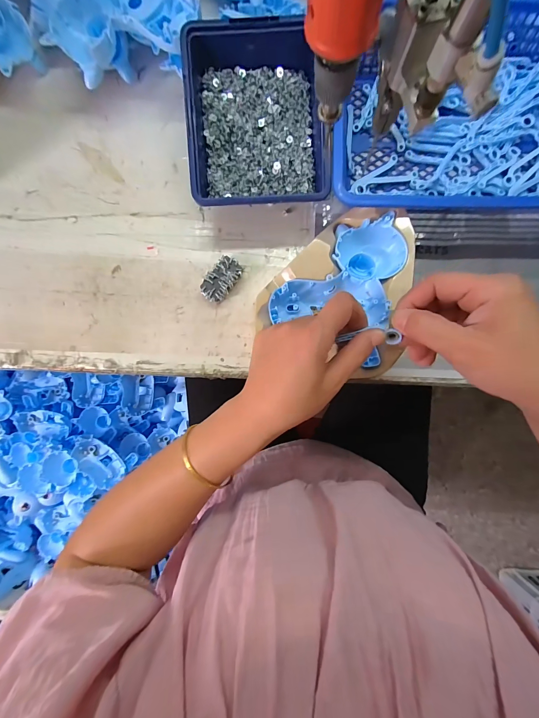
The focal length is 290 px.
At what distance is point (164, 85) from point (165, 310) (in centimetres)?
27.6

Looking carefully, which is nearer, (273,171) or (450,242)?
(273,171)

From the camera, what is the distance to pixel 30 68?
13.83 inches

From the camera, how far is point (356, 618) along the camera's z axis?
0.533 feet

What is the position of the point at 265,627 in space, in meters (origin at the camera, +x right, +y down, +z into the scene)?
(-0.002, 0.147, 0.160)

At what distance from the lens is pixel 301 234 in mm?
355

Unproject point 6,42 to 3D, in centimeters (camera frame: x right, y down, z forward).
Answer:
(-30.9, -37.2, 34.3)

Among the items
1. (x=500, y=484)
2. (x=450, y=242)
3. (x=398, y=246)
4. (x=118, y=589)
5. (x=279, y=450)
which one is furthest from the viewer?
(x=500, y=484)

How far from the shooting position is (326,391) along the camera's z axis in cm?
22.5

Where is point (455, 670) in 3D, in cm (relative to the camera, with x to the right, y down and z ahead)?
(9.5, 16.0, 14.9)

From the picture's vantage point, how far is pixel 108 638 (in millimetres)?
178

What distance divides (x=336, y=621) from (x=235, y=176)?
388mm

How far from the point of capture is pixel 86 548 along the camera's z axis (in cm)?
25.0

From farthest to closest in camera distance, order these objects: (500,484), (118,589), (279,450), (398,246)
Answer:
(500,484)
(279,450)
(398,246)
(118,589)

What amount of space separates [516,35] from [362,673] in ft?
1.914

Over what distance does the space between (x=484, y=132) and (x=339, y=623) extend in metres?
0.497

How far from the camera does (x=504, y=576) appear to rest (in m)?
0.997

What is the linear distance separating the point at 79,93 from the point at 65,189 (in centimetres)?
11.9

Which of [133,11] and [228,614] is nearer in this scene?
[228,614]

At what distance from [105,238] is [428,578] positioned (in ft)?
1.483

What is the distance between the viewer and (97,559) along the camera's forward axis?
0.801 feet

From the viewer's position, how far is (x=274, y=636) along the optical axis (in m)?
0.156

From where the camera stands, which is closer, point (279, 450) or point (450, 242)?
point (450, 242)
